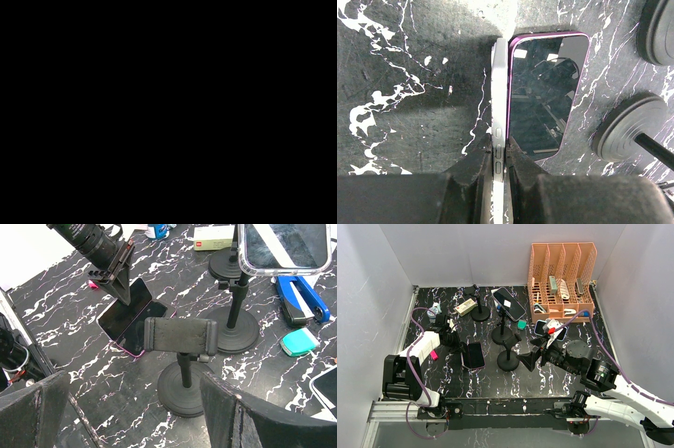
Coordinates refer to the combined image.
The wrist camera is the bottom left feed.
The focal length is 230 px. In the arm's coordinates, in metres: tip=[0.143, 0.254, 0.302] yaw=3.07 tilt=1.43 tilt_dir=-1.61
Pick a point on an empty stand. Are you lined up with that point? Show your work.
Empty stand: pixel (181, 335)
Going straight down, the gripper lands at: (175, 445)
Error right in the picture ~ 0.033 m
Error up in the picture ~ 0.073 m
Picture right, in the arm's axes = (cos(yaw), sin(yaw)) = (cos(3.07), sin(3.07)) = (-0.997, 0.072)
Picture up, in the arm's axes = (-sin(yaw), cos(yaw)) = (-0.072, -0.997)
Move = error right * picture right + error up * picture up = 0.033 * (-0.997, 0.072) + 0.073 * (-0.072, -0.997) = (-0.038, -0.070) m
Goal = tip + move = (0.143, 0.254) + (-0.038, -0.070) = (0.105, 0.184) m
Length of the move = sqrt((-0.038)**2 + (-0.070)**2) = 0.080 m
Lined up (within 0.02 m)? 0.080 >= 0.02, so no
